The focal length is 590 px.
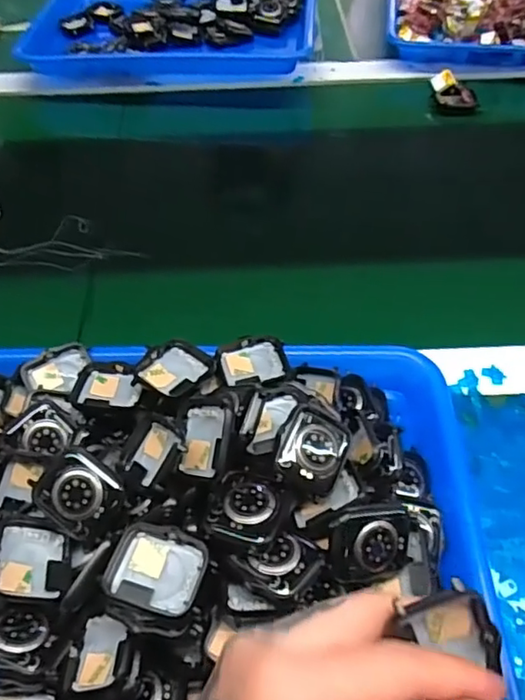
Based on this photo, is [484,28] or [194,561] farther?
[484,28]

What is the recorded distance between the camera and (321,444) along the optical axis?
0.997 ft

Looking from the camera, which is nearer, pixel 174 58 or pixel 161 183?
pixel 174 58

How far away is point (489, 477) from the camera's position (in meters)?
0.361

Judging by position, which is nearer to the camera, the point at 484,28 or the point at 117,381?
the point at 117,381

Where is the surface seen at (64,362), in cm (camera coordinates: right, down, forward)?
(-12.9, 0.8, 38.3)

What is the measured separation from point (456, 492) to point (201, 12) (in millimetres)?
634

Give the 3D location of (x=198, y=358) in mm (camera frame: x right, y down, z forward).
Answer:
(-40, 5, 369)

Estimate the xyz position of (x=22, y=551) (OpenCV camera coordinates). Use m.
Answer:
(-0.121, 0.102, 0.293)

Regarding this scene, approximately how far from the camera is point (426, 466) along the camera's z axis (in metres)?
0.357

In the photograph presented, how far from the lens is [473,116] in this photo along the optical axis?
62.9 centimetres

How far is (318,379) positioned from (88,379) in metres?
0.146

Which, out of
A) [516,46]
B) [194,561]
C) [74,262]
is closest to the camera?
[194,561]

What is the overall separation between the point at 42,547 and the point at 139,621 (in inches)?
2.85

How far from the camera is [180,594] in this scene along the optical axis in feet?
0.860

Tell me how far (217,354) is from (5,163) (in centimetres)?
77.0

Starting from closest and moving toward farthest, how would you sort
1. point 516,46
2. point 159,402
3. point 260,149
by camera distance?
point 159,402 → point 516,46 → point 260,149

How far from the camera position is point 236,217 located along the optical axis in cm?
109.4

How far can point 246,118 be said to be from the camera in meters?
0.719

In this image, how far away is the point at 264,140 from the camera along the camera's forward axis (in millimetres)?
1023

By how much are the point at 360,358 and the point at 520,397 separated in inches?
4.42

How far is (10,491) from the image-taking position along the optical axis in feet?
1.040

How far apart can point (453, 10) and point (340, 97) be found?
6.33 inches
